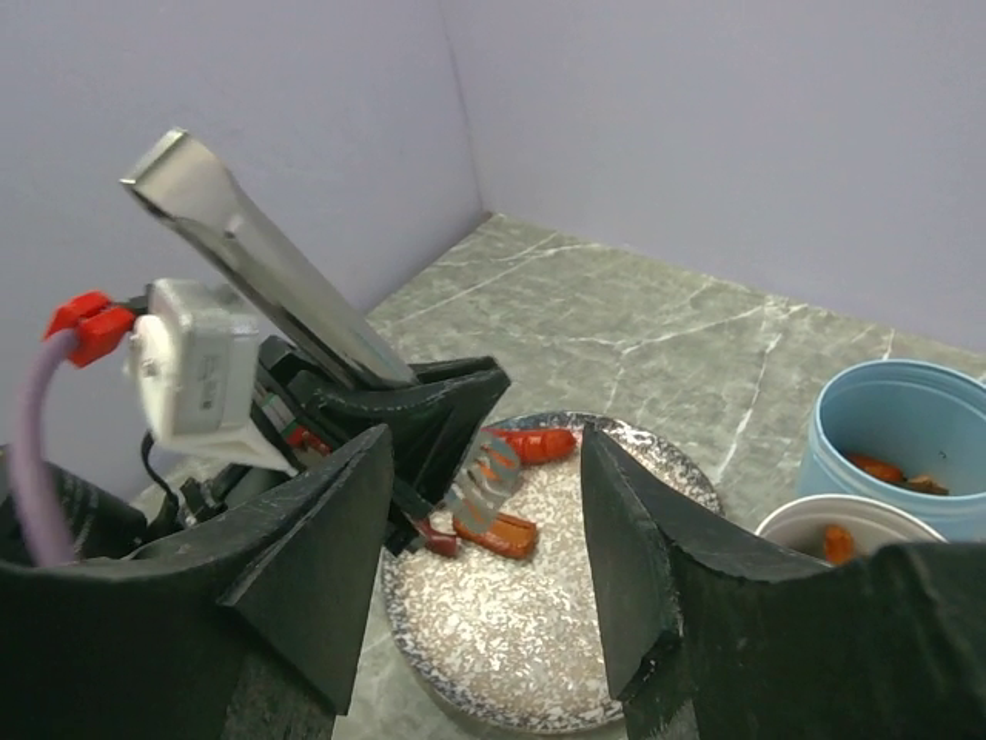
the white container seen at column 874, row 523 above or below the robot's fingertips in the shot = Below
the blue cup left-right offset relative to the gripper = 27.5 centimeters right
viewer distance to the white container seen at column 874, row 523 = 32.5 centimeters
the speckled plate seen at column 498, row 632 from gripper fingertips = 34.8 centimeters
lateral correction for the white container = Right
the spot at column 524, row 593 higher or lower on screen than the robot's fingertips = Lower
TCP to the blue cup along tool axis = 15.1 centimeters
